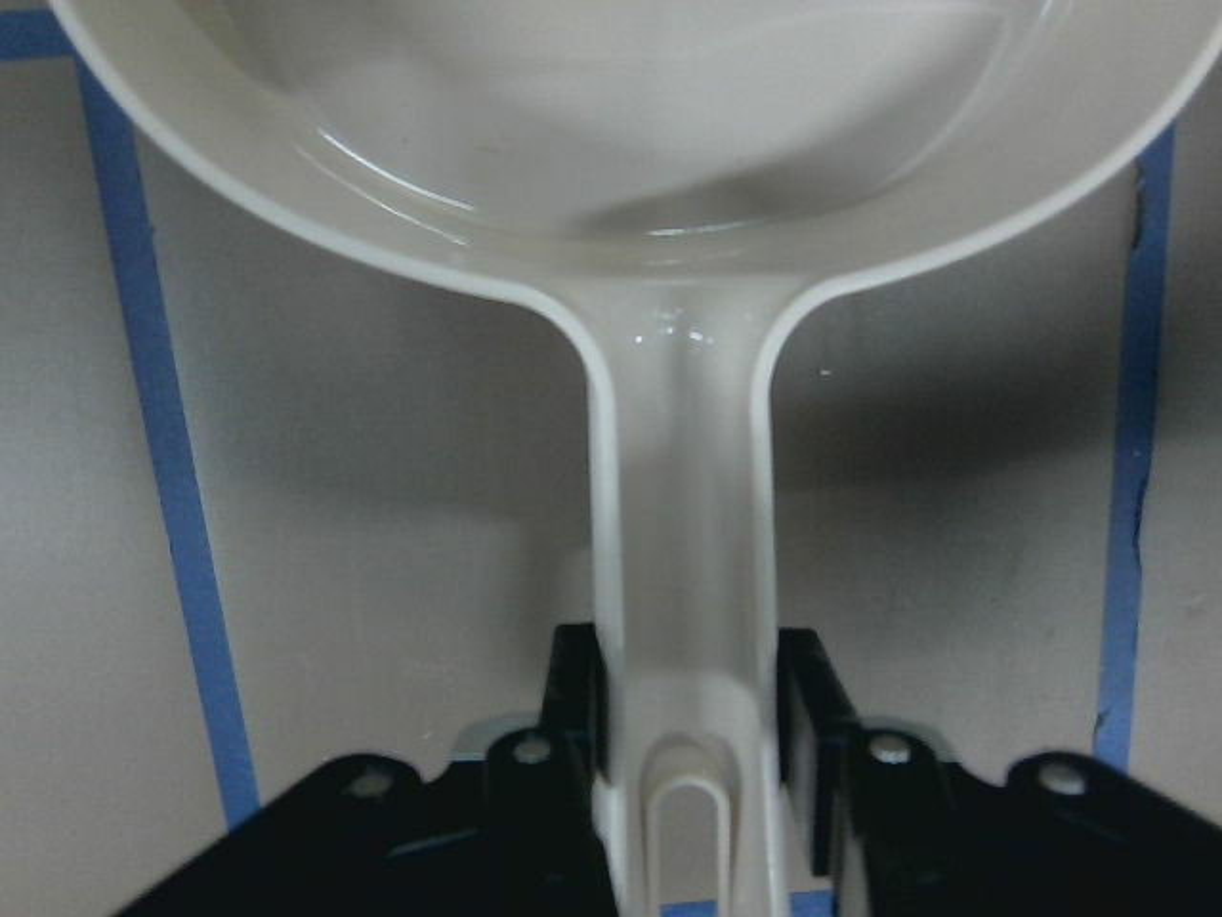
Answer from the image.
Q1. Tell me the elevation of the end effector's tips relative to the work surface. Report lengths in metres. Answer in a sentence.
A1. The drop is 0.069m.

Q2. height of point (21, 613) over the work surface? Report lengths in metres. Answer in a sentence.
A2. It's 0.000m up.

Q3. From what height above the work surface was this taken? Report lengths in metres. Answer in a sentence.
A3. The camera is at 0.215m.

